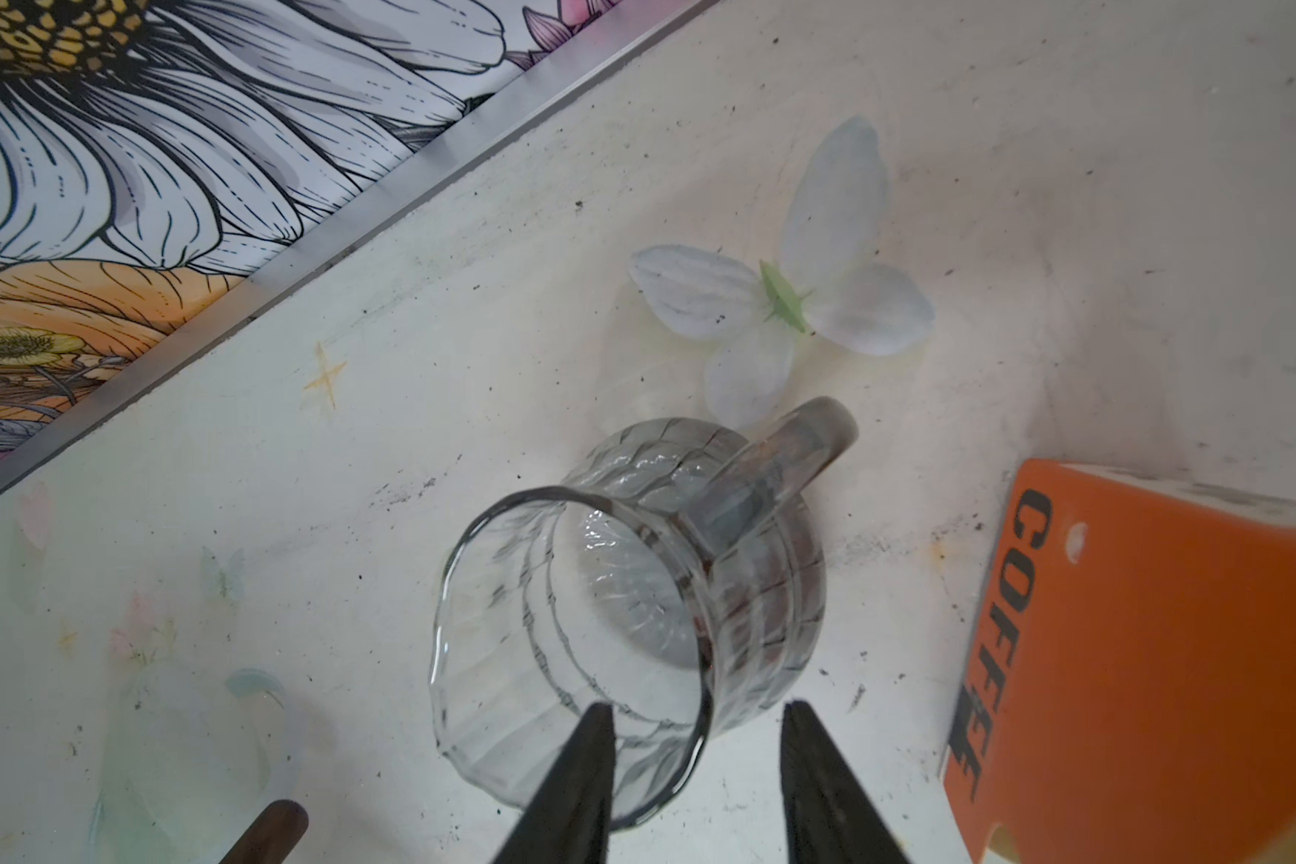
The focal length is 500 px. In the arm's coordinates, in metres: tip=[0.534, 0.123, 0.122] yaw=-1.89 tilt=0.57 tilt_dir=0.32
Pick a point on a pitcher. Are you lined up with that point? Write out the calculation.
Pitcher: pixel (634, 588)
Where the gripper would land: (713, 696)
Error right in the picture ~ -0.067 m
Error up in the picture ~ -0.011 m (measured parallel to the ground, though from here the point appears above the landing spot)
Picture right, in the arm's axes = (cos(yaw), sin(yaw)) = (cos(-1.89), sin(-1.89)) = (-0.314, -0.949)
Picture up, in the arm's axes = (-sin(yaw), cos(yaw)) = (0.949, -0.314)
Move = error right * picture right + error up * picture up = -0.067 * (-0.314, -0.949) + (-0.011) * (0.949, -0.314) = (0.011, 0.067) m
New position = tip + move = (0.534, 0.123) + (0.011, 0.067) = (0.545, 0.190) m
Distance to move = sqrt(0.011**2 + 0.067**2) = 0.068 m
Lined up (within 0.02 m)? 0.068 >= 0.02, so no
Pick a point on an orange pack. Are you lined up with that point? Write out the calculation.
Orange pack: pixel (1187, 717)
Where the gripper would land: (713, 696)
Error right in the picture ~ 0.080 m
Error up in the picture ~ 0.011 m (measured parallel to the ground, though from here the point appears below the landing spot)
Picture right, in the arm's axes = (cos(yaw), sin(yaw)) = (cos(-1.89), sin(-1.89)) = (-0.314, -0.949)
Picture up, in the arm's axes = (-sin(yaw), cos(yaw)) = (0.949, -0.314)
Move = error right * picture right + error up * picture up = 0.080 * (-0.314, -0.949) + 0.011 * (0.949, -0.314) = (-0.015, -0.079) m
New position = tip + move = (0.534, 0.123) + (-0.015, -0.079) = (0.519, 0.044) m
Distance to move = sqrt((-0.015)**2 + (-0.079)**2) = 0.080 m
Lined up (within 0.02 m)? 0.080 >= 0.02, so no
